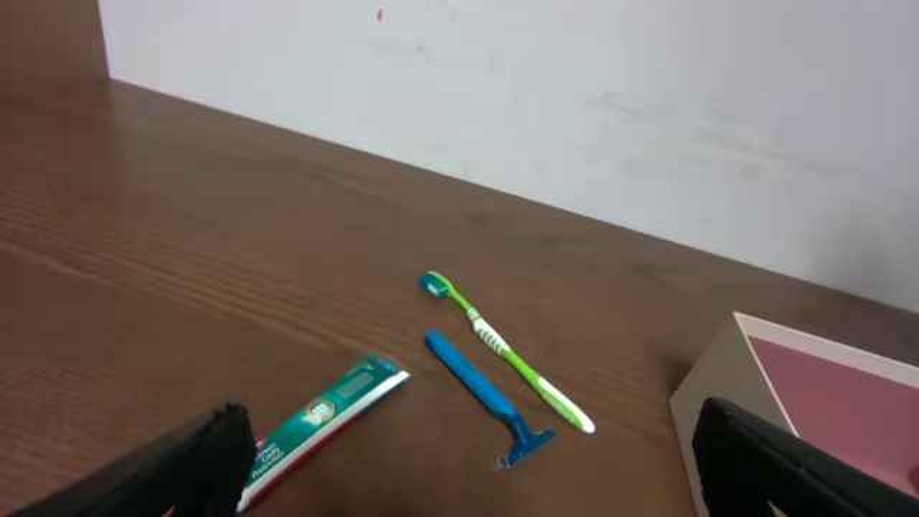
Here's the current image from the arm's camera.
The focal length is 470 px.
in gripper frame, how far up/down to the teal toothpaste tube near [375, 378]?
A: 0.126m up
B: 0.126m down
B
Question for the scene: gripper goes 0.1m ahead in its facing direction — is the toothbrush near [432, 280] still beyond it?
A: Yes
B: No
A
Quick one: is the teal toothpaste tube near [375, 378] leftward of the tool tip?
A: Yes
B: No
A
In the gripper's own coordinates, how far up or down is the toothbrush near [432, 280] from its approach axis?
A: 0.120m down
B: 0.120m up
A
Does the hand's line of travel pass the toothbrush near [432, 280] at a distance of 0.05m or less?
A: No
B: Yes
A
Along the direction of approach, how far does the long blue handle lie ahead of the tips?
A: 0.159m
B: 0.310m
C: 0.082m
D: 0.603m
A
